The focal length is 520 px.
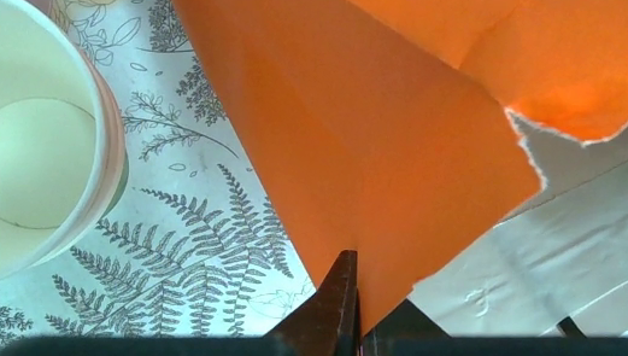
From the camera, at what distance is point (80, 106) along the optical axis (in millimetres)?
256

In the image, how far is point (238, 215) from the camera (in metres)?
0.306

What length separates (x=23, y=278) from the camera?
284 millimetres

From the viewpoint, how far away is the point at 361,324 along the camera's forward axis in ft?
0.305

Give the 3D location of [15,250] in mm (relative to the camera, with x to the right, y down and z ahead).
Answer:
(-114, 28, 211)

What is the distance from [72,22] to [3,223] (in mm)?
118

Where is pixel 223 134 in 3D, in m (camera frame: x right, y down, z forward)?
(-0.051, -0.025, 0.308)

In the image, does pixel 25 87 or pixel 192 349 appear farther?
pixel 25 87

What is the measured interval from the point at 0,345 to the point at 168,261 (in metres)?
0.091

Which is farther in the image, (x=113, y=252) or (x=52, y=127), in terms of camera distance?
(x=113, y=252)

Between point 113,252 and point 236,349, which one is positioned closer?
point 236,349

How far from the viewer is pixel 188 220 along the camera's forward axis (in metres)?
0.301

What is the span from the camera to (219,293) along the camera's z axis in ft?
0.989

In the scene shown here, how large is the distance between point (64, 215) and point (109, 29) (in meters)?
0.110

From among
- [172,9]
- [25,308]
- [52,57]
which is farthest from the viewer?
[172,9]

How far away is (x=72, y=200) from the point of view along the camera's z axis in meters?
0.255

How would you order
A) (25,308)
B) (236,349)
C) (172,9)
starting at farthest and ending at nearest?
1. (172,9)
2. (25,308)
3. (236,349)

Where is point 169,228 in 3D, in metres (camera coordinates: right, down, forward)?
(-0.080, 0.029, 0.299)

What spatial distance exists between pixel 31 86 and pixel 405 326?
0.705 ft

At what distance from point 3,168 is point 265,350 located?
0.839 feet

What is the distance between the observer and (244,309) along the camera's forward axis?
0.303m

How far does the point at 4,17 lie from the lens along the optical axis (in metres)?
0.169

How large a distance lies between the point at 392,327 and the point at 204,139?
0.236 meters
